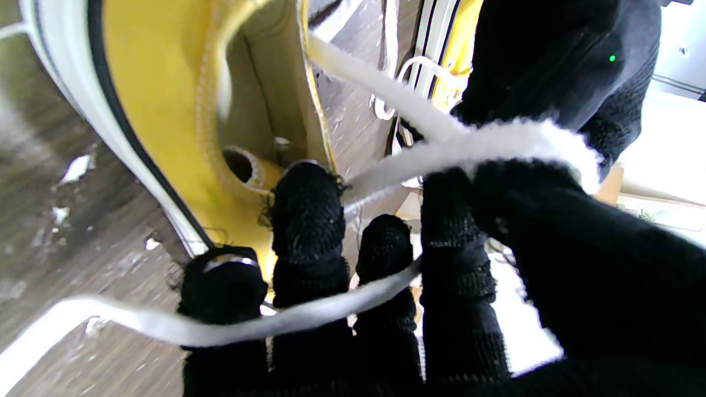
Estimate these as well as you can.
What distance separates the surface at (24, 37) from the camera? A rough figure will do. 83mm
What distance separates the surface at (70, 152) from the camera? A rough figure will do. 104mm
Quick one: depth of the surface at (142, 392)? A rough figure will do. 181mm
